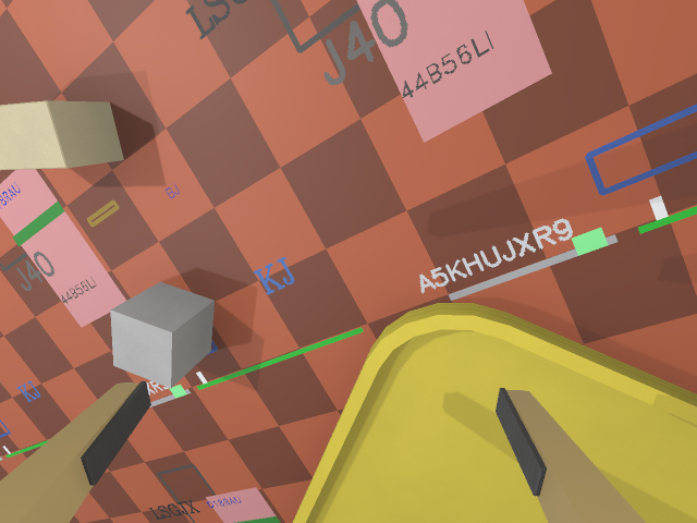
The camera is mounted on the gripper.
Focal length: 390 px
Question: Tell me how to nudge the arm so it's aiming right at the block at [57, 135]. In inches, please. Don't use digits.
Answer: left five inches, up three inches

Question: The gripper must shift which way to line up with the block at [161, 332], left or right?
Answer: left

Question: If you want to line up with the spot at [210, 55], is it a left or a right move?
Answer: left

Question: up or down, tool frame, gripper line to the spot at [685, 119], how far
In inches, please. Don't use digits.
Answer: up three inches

Question: what in-plane offset gets the end effector aligned with the spot at [107, 198] in the wrist cam view
In inches, please. Don't use digits.
Answer: left five inches, up one inch

Question: How far sideways must you move the gripper to be aligned with the spot at [685, 119]? In inches, please. Don't use digits.
Answer: right five inches

